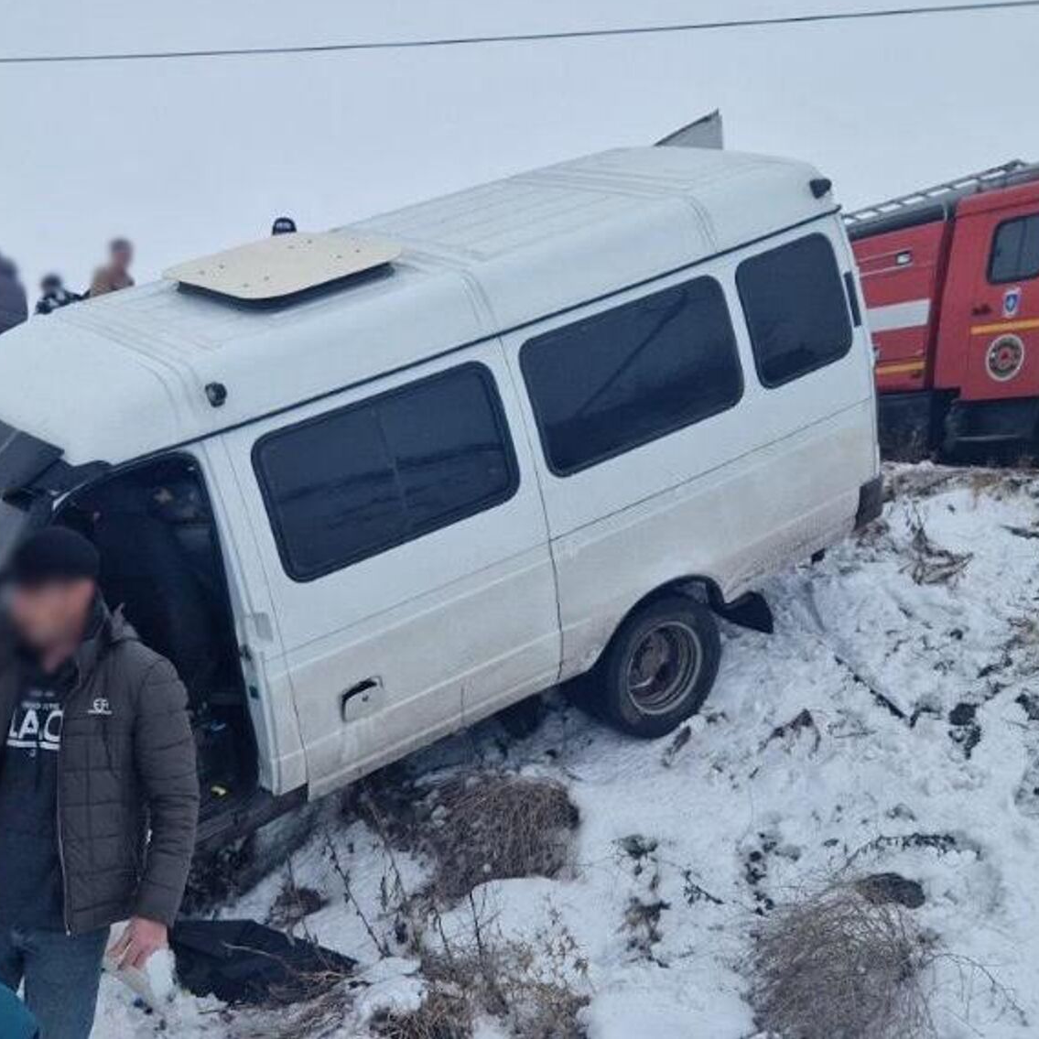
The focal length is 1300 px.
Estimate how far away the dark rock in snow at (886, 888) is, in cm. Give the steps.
Endpoints: (854, 884), (926, 897)
Real span: about 27.1 cm
Apparent span = sqrt((926 - 854)^2 + (897 - 884)^2) = 73 px
Depth = focal length * real span / apparent span = 1300 * 27.1 / 73 = 482.6 cm
